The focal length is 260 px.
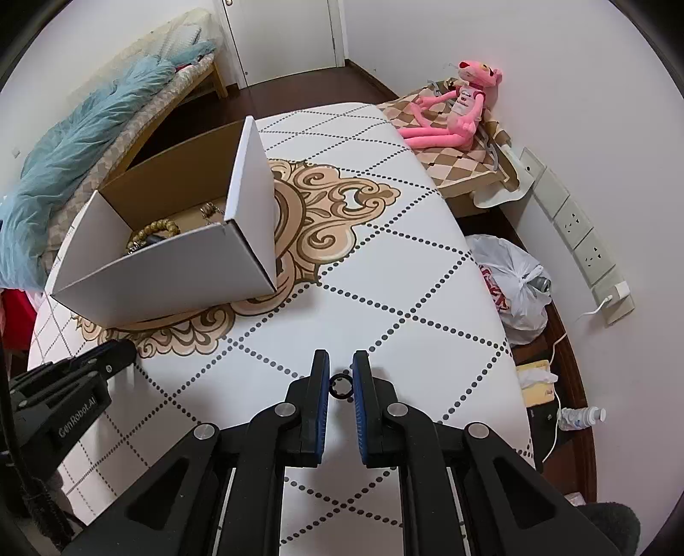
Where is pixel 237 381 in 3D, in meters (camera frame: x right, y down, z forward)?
(-0.060, 0.053, 0.140)

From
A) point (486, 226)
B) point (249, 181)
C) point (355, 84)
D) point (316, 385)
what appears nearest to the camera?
point (316, 385)

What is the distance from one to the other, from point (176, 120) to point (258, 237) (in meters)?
2.341

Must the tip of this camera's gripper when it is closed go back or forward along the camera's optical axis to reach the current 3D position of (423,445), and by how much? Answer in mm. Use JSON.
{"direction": "back", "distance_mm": 72}

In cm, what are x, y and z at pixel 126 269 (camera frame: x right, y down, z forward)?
(-11.8, -1.2, 11.0)

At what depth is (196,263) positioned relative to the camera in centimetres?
12.2

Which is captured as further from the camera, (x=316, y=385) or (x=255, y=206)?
(x=255, y=206)

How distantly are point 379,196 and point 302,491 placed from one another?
20.6 centimetres

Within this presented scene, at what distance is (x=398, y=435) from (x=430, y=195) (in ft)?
0.598

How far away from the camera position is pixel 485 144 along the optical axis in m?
0.548

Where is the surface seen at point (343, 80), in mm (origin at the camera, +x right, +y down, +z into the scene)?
(22, -1490, 1437)

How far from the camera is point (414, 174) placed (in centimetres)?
20.8

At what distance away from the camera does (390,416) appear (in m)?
0.071

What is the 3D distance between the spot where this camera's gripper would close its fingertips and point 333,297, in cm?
4.5

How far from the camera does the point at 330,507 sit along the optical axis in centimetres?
10.3

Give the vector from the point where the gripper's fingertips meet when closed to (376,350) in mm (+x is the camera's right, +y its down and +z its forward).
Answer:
(19, -3, 13)

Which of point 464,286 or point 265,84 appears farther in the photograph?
point 265,84

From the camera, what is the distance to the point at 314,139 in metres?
0.250

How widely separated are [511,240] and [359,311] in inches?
25.93

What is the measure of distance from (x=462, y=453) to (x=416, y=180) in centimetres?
20.4

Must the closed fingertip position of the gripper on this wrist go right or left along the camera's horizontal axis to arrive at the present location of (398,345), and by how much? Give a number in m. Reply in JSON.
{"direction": "right", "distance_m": 0.031}

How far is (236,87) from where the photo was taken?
1.620 m

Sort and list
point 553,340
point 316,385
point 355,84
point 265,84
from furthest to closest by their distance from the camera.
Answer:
1. point 265,84
2. point 355,84
3. point 553,340
4. point 316,385

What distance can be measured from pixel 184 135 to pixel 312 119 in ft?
5.363

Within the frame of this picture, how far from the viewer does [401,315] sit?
151 mm

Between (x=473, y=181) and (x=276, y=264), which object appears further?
(x=473, y=181)

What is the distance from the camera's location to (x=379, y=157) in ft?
0.734
